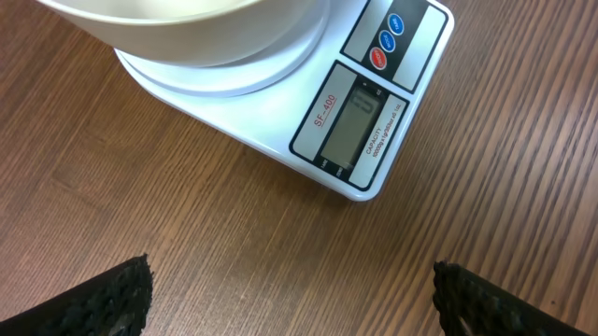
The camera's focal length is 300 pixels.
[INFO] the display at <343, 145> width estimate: 2.1 cm.
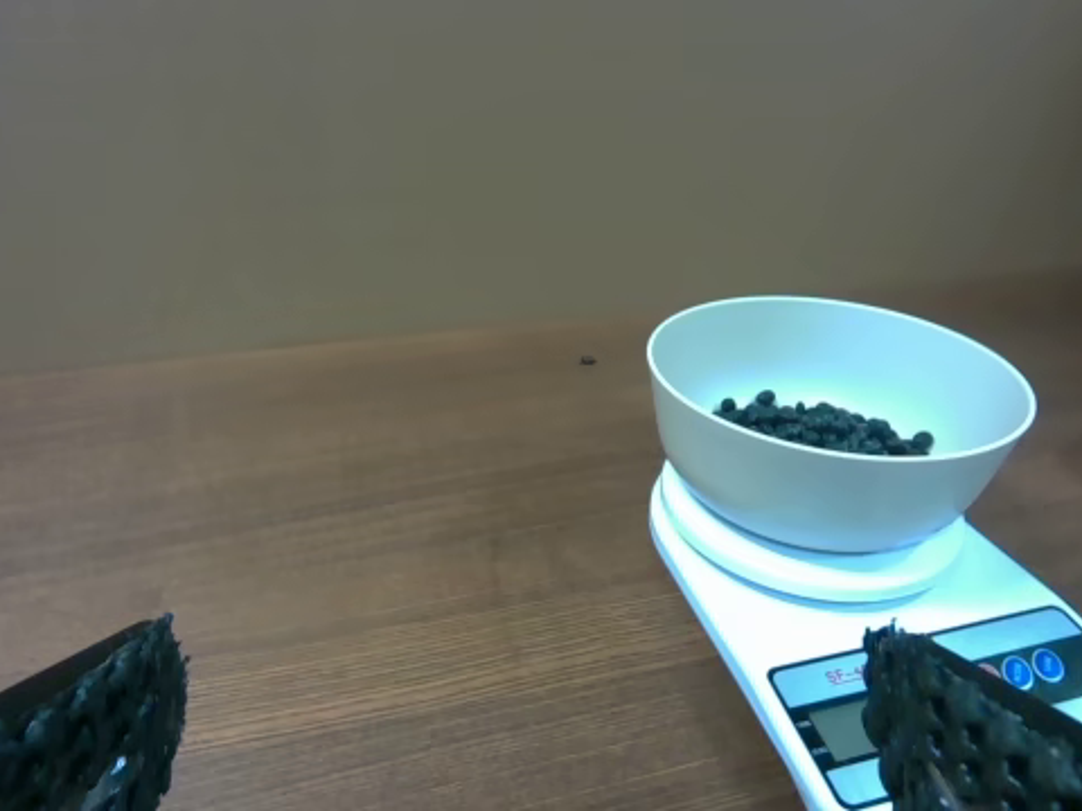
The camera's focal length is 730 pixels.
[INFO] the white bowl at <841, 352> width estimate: 13.6 cm.
